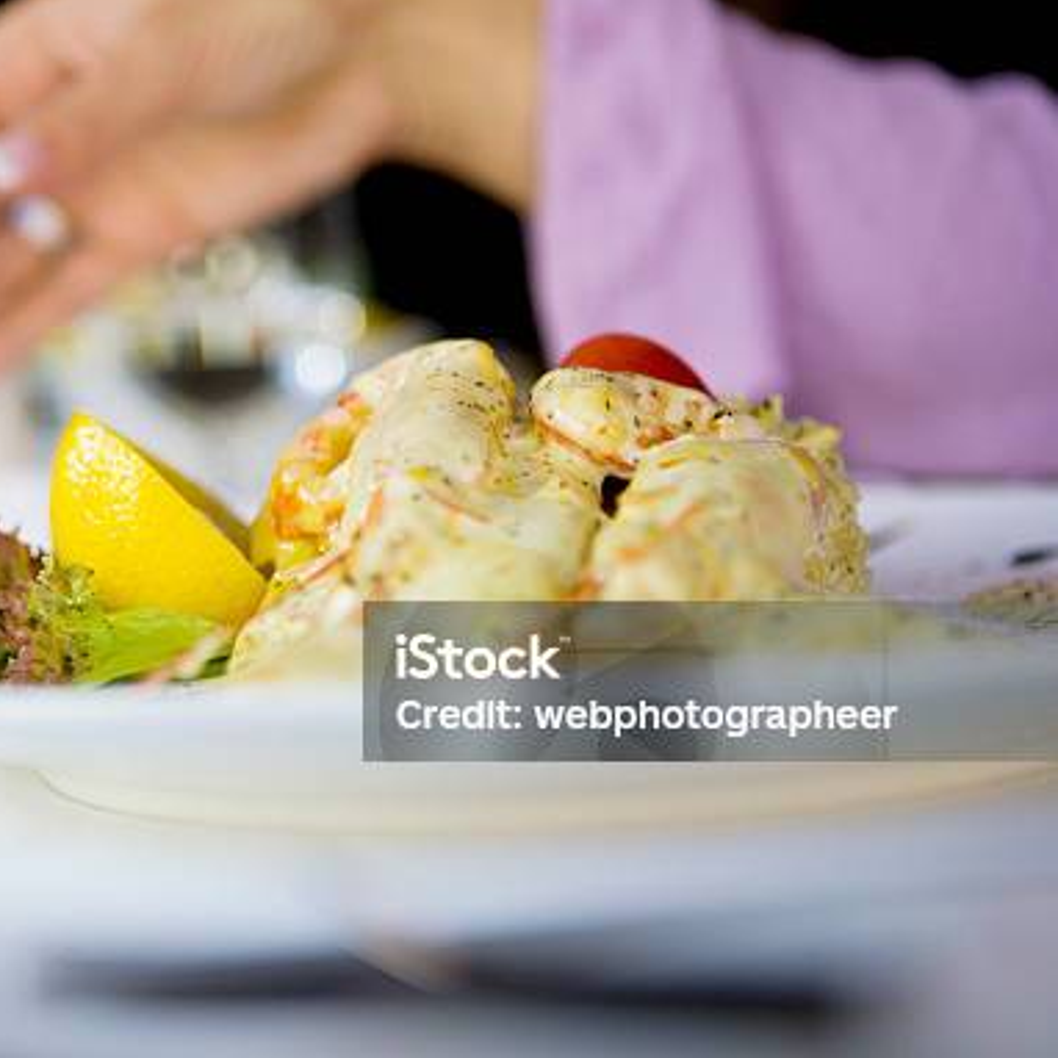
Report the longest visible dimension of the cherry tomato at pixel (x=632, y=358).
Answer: 1.0 inches
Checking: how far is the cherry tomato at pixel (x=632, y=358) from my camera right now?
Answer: 17.9 inches
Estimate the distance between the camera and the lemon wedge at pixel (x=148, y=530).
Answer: 18.1 inches
